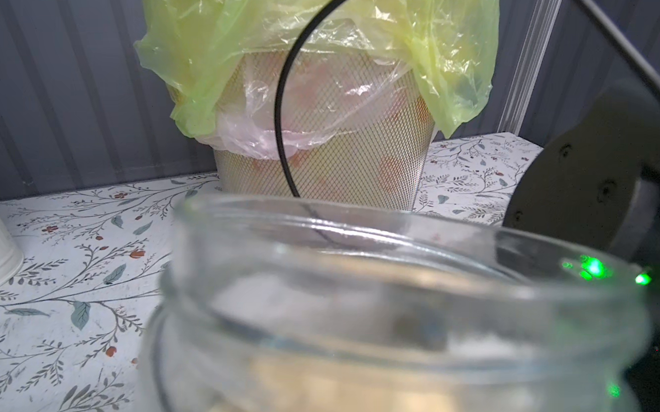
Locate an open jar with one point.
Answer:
(397, 350)

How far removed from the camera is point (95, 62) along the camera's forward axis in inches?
19.95

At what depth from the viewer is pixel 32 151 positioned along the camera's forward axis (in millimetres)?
522

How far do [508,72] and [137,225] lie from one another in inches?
32.93

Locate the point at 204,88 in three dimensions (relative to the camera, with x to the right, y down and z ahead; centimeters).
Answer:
(-8.4, -7.3, 24.3)

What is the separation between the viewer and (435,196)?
0.545 metres

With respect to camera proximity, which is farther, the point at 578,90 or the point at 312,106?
the point at 578,90

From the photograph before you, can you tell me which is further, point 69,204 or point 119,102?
point 119,102

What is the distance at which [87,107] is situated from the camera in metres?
0.524

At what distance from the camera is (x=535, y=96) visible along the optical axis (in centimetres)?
80.5

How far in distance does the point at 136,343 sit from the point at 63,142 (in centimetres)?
36.9

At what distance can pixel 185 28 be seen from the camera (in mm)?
228

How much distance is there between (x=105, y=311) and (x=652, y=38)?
0.918 m

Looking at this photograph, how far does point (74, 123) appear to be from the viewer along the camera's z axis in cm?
52.6

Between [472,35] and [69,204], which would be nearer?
[472,35]

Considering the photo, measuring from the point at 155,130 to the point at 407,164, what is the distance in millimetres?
441

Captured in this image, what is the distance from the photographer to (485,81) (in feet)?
0.904

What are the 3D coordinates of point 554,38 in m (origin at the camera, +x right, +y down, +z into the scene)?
(0.510, -0.353, 0.749)
